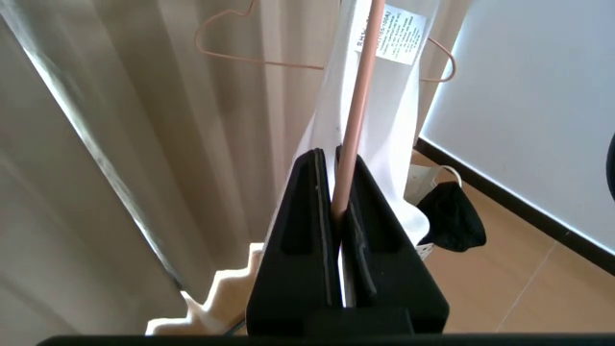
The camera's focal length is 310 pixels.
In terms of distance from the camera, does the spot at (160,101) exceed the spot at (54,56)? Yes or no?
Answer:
yes
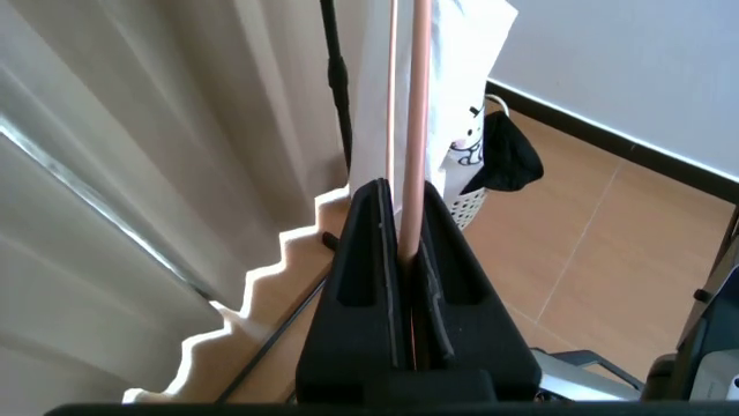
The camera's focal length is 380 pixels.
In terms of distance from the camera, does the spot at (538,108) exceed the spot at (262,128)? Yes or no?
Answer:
yes
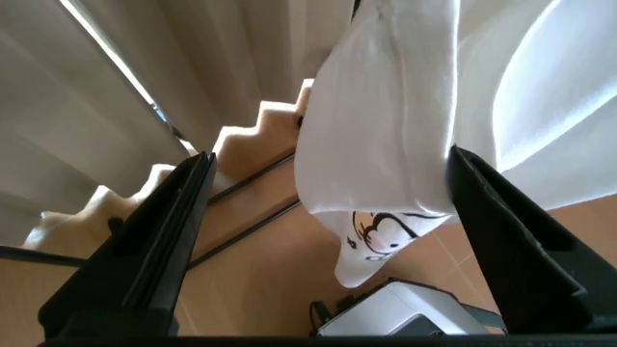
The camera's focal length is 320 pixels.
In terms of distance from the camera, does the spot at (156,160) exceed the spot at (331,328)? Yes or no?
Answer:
yes
